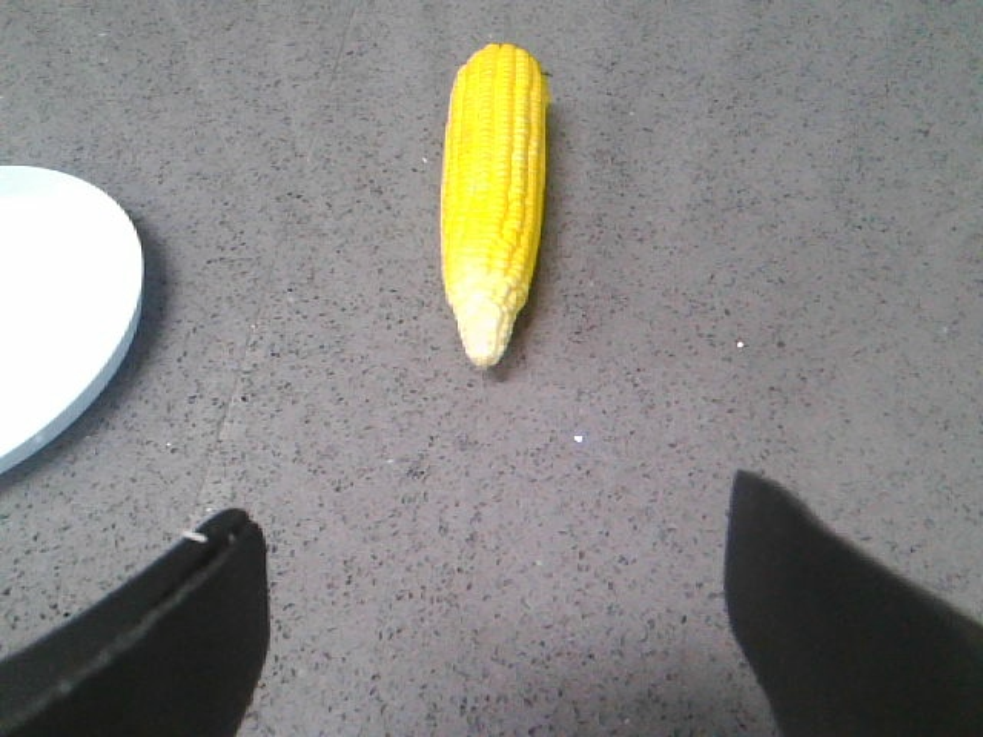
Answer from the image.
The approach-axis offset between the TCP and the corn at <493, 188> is 0.239 metres.
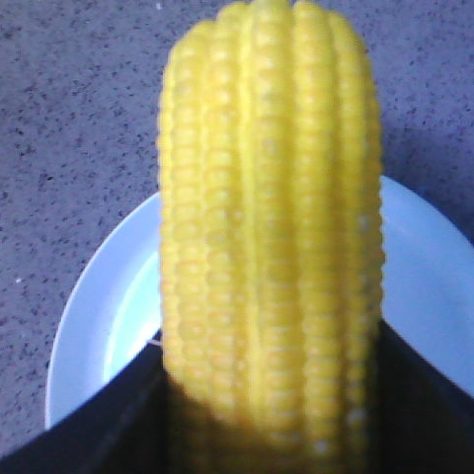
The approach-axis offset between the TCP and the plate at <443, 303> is 0.072 metres.
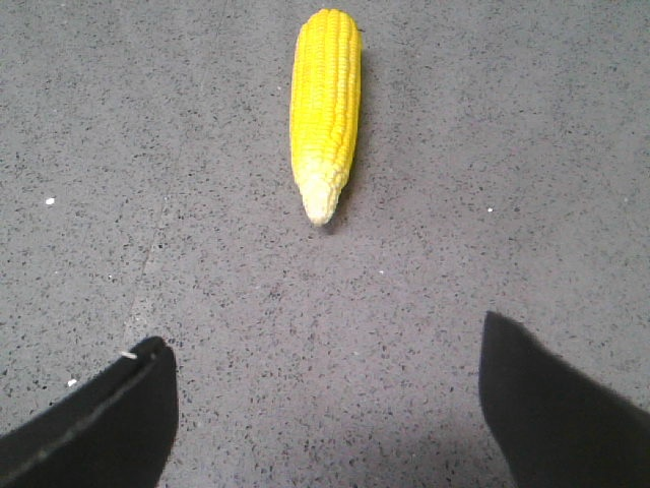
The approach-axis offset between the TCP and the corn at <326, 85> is 0.254 metres.
